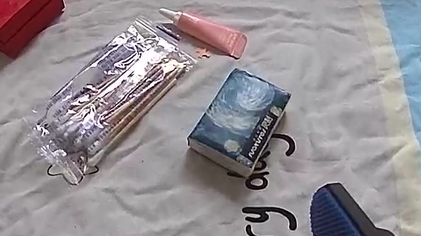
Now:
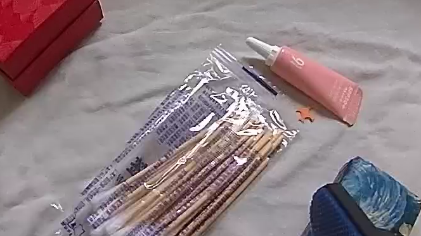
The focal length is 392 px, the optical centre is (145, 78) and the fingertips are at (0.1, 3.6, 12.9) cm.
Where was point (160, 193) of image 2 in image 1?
[103, 104]
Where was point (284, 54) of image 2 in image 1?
[184, 15]
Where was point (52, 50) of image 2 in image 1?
[31, 26]
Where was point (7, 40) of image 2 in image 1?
[1, 16]
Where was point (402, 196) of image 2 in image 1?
[270, 89]
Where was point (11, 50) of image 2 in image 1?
[4, 22]
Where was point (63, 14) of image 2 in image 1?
[38, 1]
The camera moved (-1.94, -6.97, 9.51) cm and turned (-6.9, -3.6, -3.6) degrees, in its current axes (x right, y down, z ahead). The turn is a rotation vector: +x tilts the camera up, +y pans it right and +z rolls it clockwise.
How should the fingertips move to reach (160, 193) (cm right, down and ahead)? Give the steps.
In image 1: (103, 104)
Lens distortion: small
Corrected for the turn = (103, 104) rotated by (6.9, 3.6, 3.6) degrees = (128, 55)
Disparity in y = 55 - 193 = -138 px
Pixels from centre = 55 - 78 = -23 px
Depth = (focal length * move down - pixels from centre * move ahead) / disparity = (392 * (-6.97) - (-23) * 9.51) / (-138) = (-2732.24 - (-218.73)) / (-138) = -2513.51 / (-138) = 18.2 cm
Right of the camera ≈ 0.7 cm
Down from the camera ≈ 5.6 cm
From the fingertips = (right, down, depth) - fingertips = (0.7, 5.6, 18.2) - (0.1, 3.6, 12.9) = (0.6, 2.0, 5.3) cm
Between the fingers? no
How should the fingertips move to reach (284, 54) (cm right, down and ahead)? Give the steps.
In image 1: (184, 15)
Lens distortion: small
Corrected for the turn = (184, 15) rotated by (6.9, 3.6, 3.6) degrees = (216, -32)
Disparity in y = -32 - 54 = -86 px
Pixels from centre = -32 - 78 = -110 px
Depth = (focal length * move down - pixels from centre * move ahead) / disparity = (392 * (-6.97) - (-110) * 9.51) / (-86) = (-2732.24 - (-1046.1)) / (-86) = -1686.14 / (-86) = 19.6 cm
Right of the camera ≈ 7.2 cm
Down from the camera ≈ -1.3 cm
From the fingertips = (right, down, depth) - fingertips = (7.2, -1.3, 19.6) - (0.1, 3.6, 12.9) = (7.1, -4.9, 6.7) cm
Between the fingers? no
